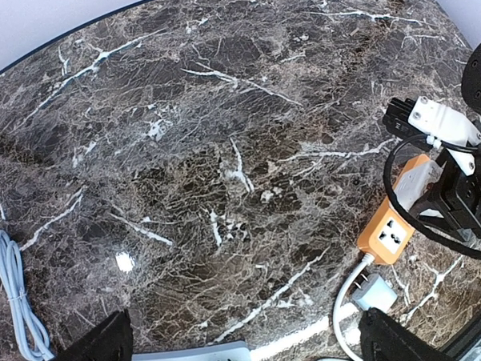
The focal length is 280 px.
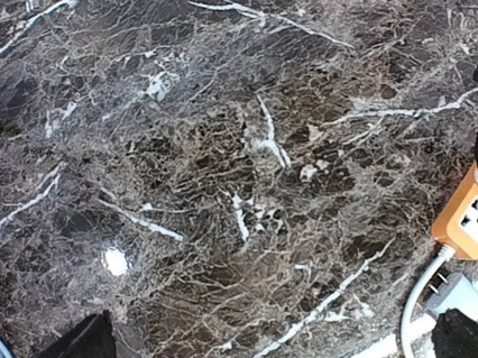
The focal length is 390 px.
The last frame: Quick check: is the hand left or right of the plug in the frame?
Left.

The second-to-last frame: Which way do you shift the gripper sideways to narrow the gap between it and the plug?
Right.

